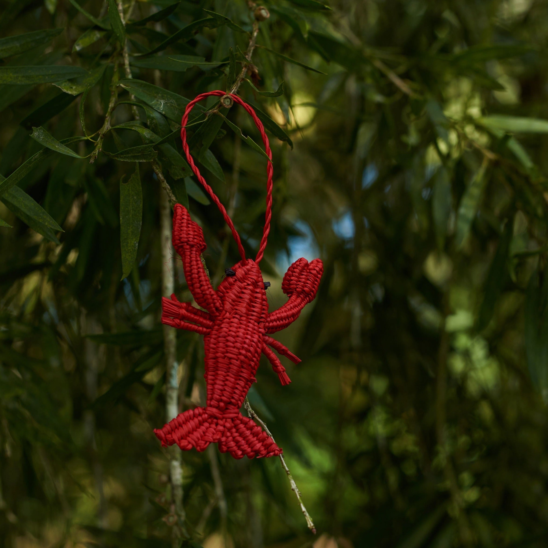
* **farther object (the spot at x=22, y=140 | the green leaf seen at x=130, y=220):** The spot at x=22, y=140.
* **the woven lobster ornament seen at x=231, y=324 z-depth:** 390 mm.
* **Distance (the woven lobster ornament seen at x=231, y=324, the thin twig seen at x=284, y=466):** 77 mm.
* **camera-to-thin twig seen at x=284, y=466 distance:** 374 mm.
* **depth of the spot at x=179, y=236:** 391 mm.
